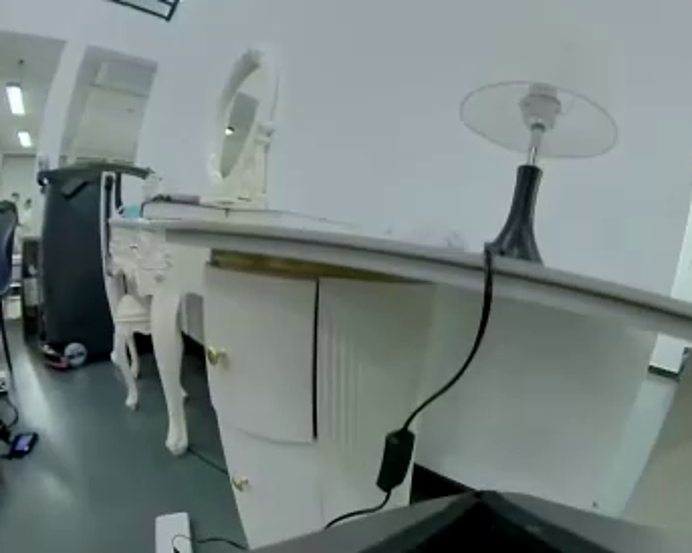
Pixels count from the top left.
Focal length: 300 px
camera-to-point at (380, 243) distance (centimeters): 24.0
camera-to-point at (614, 497) distance (centimeters): 69.6
camera-to-point at (686, 279) distance (centimeters): 178.8
camera-to-point at (594, 479) distance (centimeters): 47.5
camera-to-point at (575, 198) distance (centimeters): 56.4
